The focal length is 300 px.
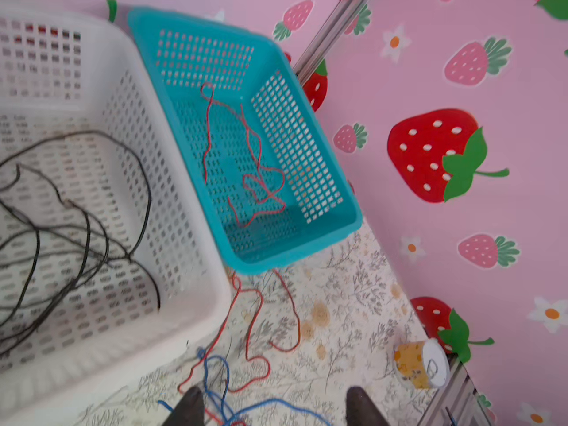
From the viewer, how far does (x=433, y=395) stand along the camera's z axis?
558mm

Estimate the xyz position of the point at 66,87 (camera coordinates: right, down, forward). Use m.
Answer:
(-0.264, -0.141, 0.364)

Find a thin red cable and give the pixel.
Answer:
(259, 184)

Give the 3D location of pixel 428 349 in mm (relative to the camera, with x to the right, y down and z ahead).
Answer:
(252, 223, 510)

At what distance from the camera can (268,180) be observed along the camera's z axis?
534 mm

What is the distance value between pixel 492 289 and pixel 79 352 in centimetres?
67.1

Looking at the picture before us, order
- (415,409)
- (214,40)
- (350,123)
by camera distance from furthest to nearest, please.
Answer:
(350,123) → (415,409) → (214,40)

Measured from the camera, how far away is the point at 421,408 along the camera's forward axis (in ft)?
1.721

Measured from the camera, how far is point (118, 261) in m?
0.336

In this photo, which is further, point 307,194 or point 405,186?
point 405,186

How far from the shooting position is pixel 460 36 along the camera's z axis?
1.771 ft

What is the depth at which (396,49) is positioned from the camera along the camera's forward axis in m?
0.618

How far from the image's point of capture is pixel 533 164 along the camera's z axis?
50.1 cm

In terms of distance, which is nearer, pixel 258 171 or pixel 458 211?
pixel 258 171

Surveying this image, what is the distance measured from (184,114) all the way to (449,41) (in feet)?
1.564

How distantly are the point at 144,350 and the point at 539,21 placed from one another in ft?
2.153

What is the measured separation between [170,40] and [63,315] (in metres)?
0.358

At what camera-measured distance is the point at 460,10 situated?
1.747 ft
